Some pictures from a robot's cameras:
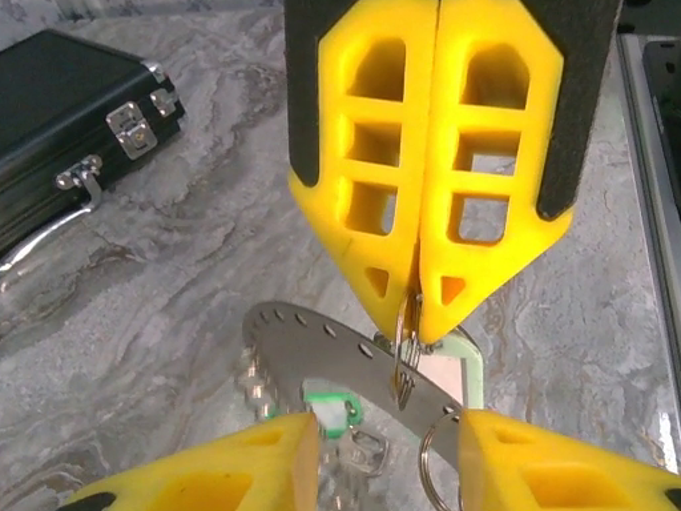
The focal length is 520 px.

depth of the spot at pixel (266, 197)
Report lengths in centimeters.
Somewhere near 39.1 cm.
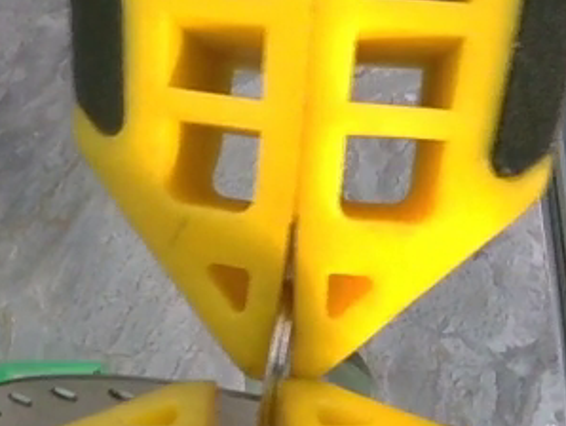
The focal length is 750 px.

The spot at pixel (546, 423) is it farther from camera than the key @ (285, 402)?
yes
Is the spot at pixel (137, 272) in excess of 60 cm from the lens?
no
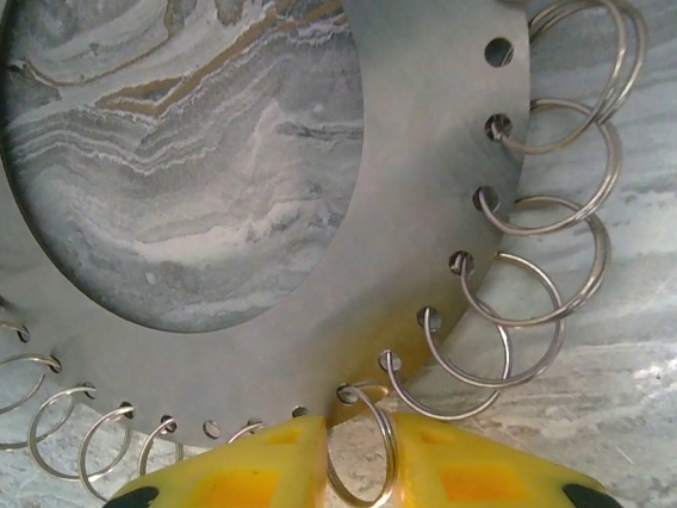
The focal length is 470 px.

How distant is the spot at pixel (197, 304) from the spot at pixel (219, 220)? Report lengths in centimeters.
About 2.0 cm, straight-line.
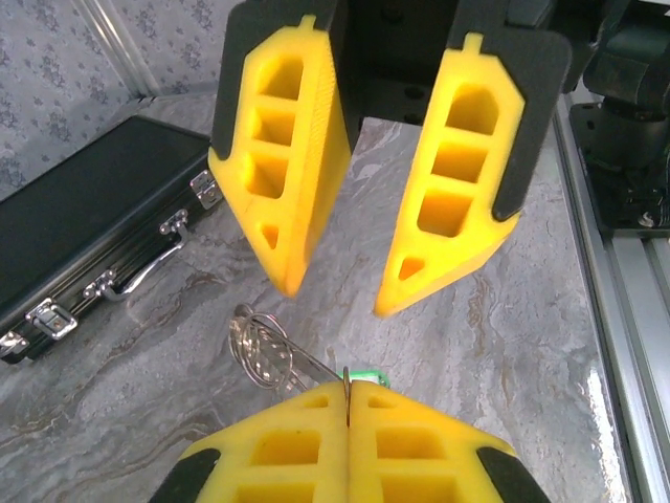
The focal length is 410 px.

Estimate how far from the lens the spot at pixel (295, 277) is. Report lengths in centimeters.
10.6 cm from the camera.
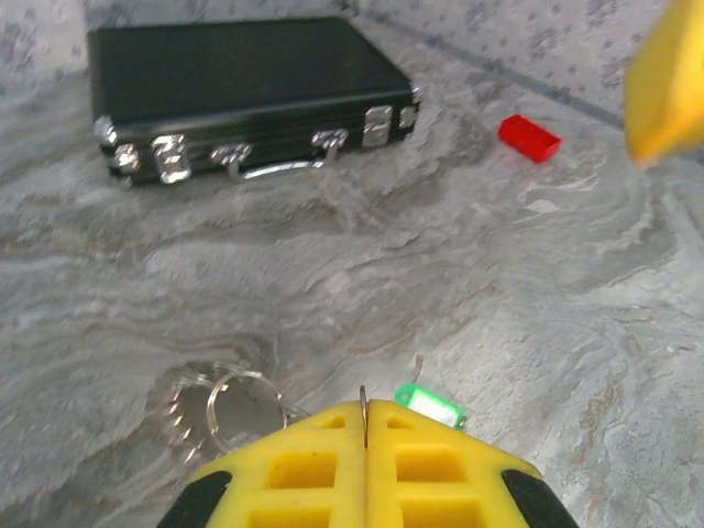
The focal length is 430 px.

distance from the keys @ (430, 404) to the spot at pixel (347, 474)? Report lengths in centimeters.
The distance is about 23.4 cm.
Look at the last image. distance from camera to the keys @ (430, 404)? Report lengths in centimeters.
Around 28.3 cm.
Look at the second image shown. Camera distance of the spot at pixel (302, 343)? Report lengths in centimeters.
That's 8.8 cm.
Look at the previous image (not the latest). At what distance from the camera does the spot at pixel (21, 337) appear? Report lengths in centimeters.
Roughly 36.3 cm.
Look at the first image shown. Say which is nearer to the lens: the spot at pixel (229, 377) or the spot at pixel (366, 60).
That's the spot at pixel (366, 60).
